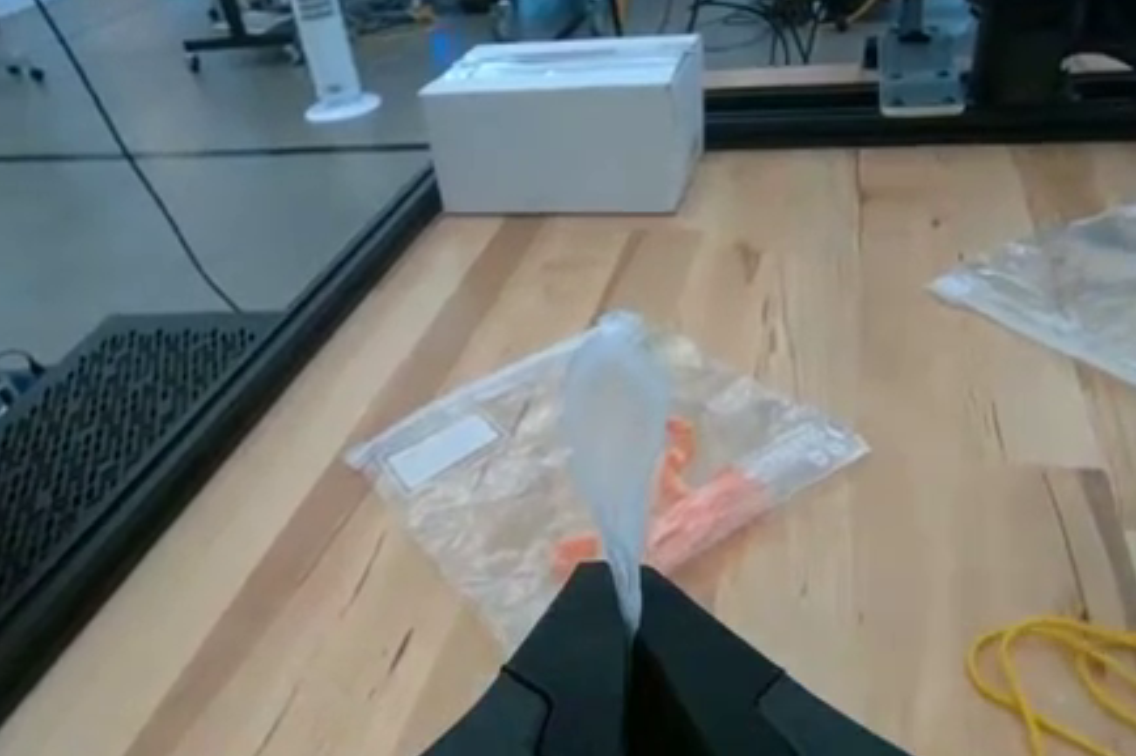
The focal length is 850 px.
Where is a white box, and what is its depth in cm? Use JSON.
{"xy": [566, 116], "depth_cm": 49.7}
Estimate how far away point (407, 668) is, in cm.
28.5
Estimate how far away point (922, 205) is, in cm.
48.4
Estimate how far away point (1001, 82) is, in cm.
52.5
